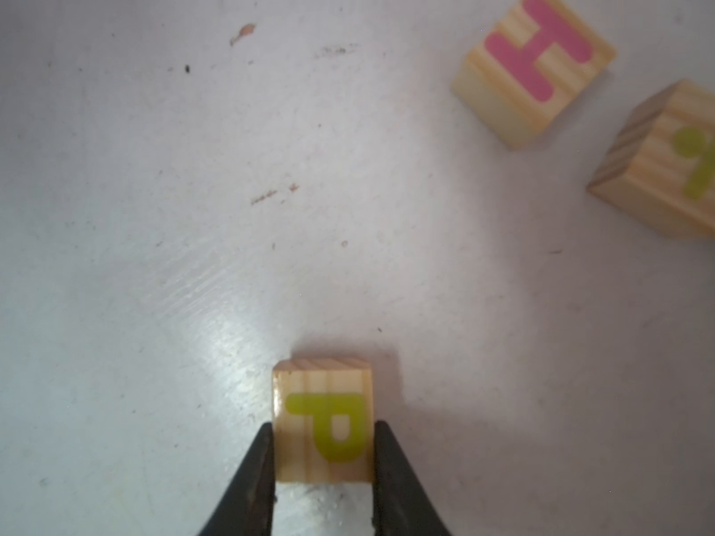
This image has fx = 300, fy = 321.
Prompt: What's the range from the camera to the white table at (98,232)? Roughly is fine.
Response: The range from the camera to the white table at (98,232) is 105 millimeters.

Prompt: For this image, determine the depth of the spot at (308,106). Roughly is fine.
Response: In camera coordinates, the spot at (308,106) has a depth of 106 millimeters.

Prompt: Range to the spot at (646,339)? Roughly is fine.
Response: The estimated depth of the spot at (646,339) from the camera is 105 millimeters.

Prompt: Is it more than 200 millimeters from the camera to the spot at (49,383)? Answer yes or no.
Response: No.

